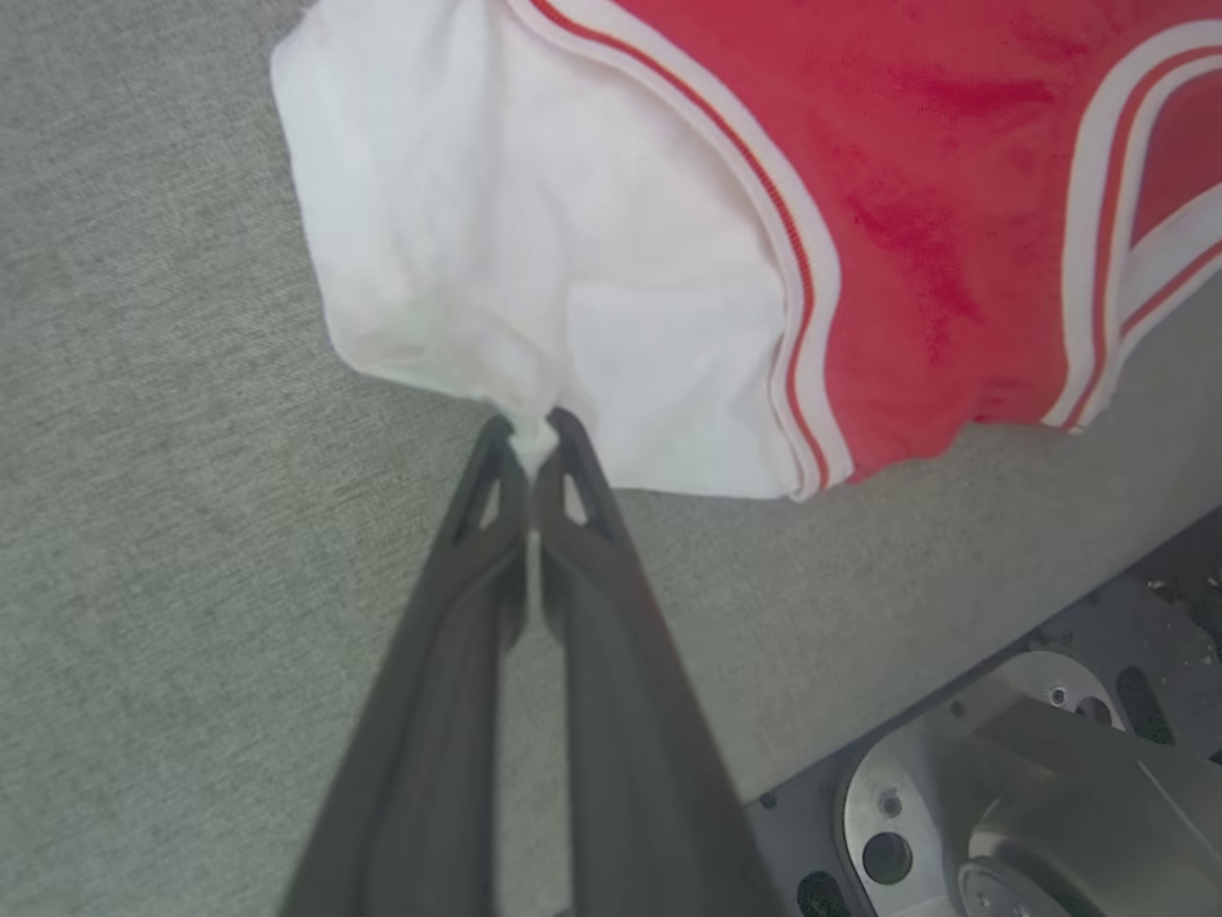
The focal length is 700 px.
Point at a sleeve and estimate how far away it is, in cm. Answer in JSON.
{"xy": [516, 231], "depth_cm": 14.6}
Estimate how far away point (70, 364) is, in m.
0.14
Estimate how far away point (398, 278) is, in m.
0.14
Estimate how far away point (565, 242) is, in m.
0.15
